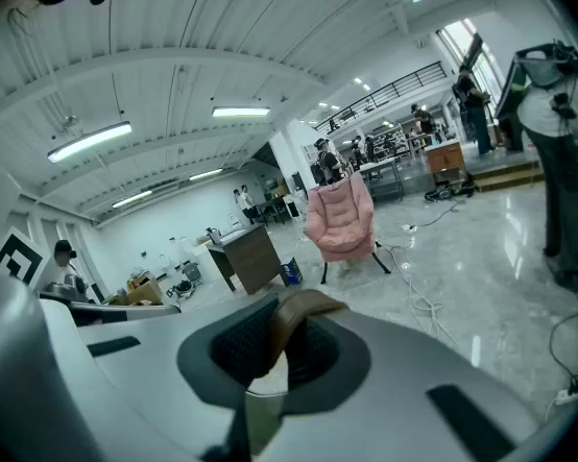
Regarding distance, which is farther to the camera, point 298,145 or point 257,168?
point 257,168

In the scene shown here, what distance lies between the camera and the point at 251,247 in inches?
55.94

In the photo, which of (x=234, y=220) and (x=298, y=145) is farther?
(x=234, y=220)

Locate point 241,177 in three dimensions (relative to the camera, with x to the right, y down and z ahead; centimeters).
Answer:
(-187.5, -210.6, 584.2)

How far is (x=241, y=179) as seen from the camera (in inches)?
230.18

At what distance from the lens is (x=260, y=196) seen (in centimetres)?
630.8

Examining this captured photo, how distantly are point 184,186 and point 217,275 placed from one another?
3.795 metres

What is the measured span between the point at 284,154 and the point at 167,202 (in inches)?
168.56

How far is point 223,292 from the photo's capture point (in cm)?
217.7

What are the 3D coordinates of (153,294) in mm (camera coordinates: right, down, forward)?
(-2709, 1350, 2469)

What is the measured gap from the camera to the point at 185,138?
2435 millimetres

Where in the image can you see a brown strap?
(304, 310)

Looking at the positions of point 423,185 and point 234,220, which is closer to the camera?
point 423,185

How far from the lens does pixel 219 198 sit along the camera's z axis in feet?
17.895

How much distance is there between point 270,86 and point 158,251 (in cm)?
575.6

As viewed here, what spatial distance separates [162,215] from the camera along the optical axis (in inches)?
173.94

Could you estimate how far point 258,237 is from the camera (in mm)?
1476

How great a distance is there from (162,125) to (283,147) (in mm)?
3323
